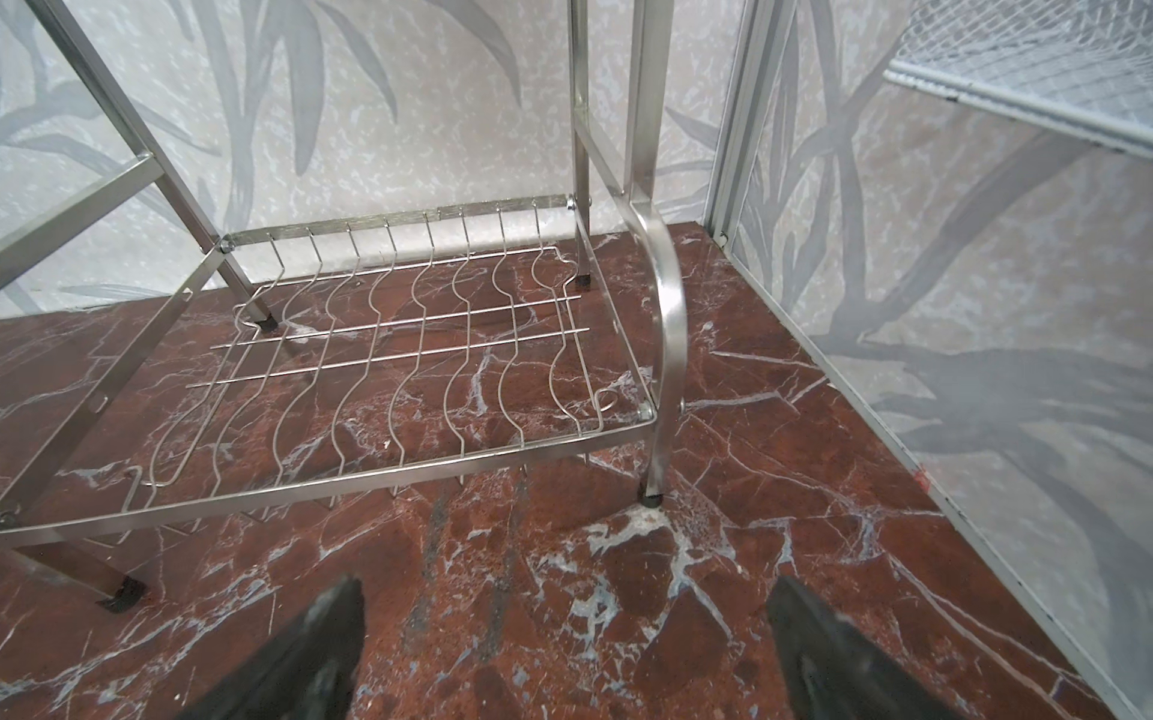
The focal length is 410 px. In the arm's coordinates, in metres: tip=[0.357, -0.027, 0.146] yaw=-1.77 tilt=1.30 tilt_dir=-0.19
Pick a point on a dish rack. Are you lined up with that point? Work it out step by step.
Dish rack: pixel (346, 341)
Where the gripper would land, going straight down: (581, 716)
Offset right in the image ≈ -0.211 m
Offset up in the image ≈ 0.253 m
Image right, in the arm's axes = (cos(yaw), sin(yaw)) = (cos(-1.77), sin(-1.77)) = (-0.198, -0.980)
Image up, in the arm's axes = (-sin(yaw), cos(yaw)) = (0.980, -0.198)
Move = offset right × image right + offset up × image up = -0.211 × (-0.198, -0.980) + 0.253 × (0.980, -0.198) = (0.290, 0.157) m
New position = tip + move = (0.357, -0.027) + (0.290, 0.157) = (0.647, 0.130) m
Distance to move = √(0.290² + 0.157²) = 0.330 m
Lined up (within 0.02 m)? 0.330 ≥ 0.02, so no
